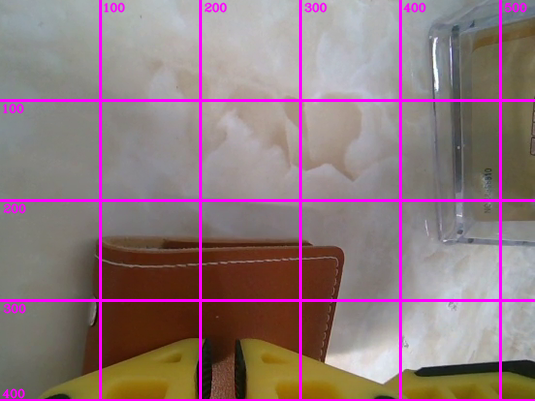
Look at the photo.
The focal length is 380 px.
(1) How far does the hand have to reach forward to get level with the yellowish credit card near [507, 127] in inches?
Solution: Approx. 3.9 in.
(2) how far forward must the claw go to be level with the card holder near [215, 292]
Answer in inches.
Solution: The card holder near [215, 292]: 0.2 in.
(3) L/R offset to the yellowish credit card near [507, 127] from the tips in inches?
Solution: Estimate: 4.9 in right.
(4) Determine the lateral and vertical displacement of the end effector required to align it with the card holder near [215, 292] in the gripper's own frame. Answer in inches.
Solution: Translate 0.1 in left and 0.6 in up.
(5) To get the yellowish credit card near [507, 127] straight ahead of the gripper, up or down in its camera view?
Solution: Up from the camera's view.
